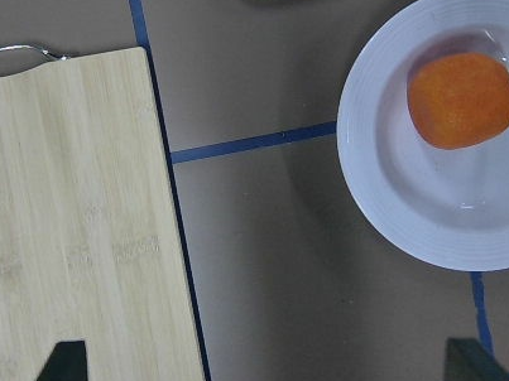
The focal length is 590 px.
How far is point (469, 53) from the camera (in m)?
0.435
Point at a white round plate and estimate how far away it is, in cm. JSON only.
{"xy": [494, 205], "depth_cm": 47.8}
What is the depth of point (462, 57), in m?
0.430
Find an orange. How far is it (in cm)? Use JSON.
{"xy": [462, 97], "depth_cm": 41.6}
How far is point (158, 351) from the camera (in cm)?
48.9
